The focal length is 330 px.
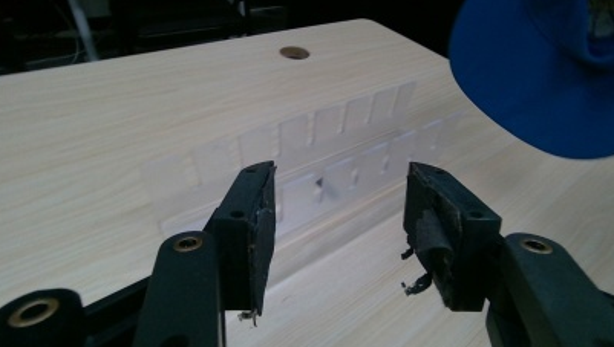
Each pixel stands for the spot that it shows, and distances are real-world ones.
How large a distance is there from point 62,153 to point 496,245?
0.380 m

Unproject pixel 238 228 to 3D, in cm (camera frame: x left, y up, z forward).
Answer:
(1.5, -1.2, 7.4)

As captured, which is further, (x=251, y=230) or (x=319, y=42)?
(x=319, y=42)

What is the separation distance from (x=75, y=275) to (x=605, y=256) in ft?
1.496

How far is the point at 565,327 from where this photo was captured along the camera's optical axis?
0.048 meters

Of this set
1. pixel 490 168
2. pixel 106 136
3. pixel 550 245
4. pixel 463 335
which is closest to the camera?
pixel 550 245

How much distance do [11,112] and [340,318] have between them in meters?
0.400

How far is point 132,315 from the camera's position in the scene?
66 millimetres

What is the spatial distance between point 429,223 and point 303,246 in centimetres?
20.4

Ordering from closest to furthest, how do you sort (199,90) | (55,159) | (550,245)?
1. (550,245)
2. (55,159)
3. (199,90)

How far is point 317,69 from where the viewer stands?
1.688ft

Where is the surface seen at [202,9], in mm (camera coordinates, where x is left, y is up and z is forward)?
(351, 554, 1124)

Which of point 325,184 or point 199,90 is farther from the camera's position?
point 199,90

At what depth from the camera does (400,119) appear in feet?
1.347

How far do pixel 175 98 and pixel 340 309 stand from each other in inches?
12.46

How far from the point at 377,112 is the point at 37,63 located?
1.732 metres

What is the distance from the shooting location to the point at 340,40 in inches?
24.01

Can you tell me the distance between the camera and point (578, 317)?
0.163ft

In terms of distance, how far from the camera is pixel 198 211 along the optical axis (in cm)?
29.1

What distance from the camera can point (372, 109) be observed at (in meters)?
0.352

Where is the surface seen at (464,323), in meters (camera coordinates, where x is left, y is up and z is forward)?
(-0.119, -0.113, 0.246)

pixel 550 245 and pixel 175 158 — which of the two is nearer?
pixel 550 245

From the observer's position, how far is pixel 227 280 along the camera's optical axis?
7.7 cm
